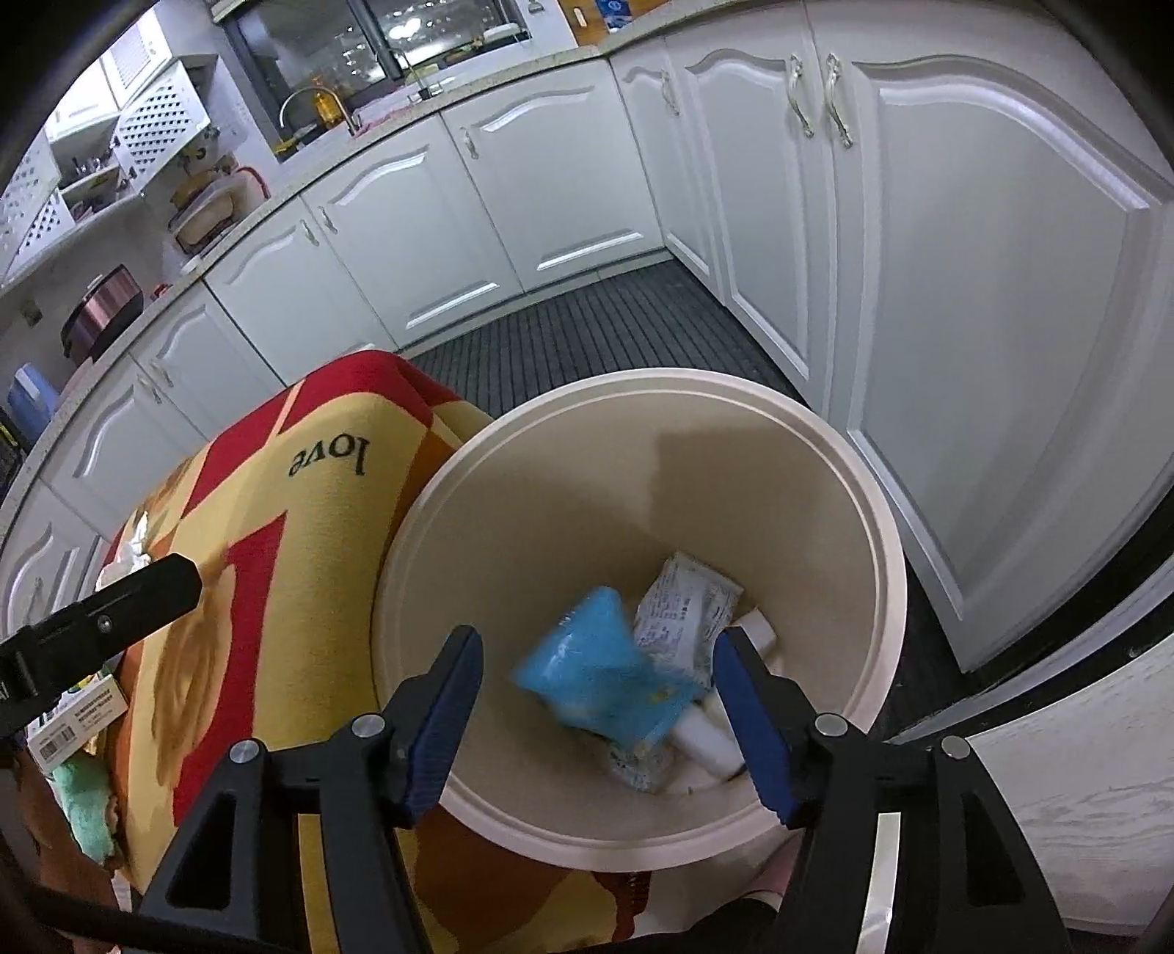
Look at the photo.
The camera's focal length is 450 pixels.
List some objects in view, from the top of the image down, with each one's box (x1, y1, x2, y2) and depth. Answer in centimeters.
- white cabinet: [443, 62, 663, 291]; 94.1 cm
- white cabinet: [305, 116, 522, 346]; 99.1 cm
- white cabinet: [205, 197, 395, 385]; 102.8 cm
- red and yellow blanket: [112, 351, 647, 954]; 19.1 cm
- beige plastic bin: [373, 369, 906, 871]; 32.3 cm
- white plastic packet: [633, 552, 743, 688]; 36.8 cm

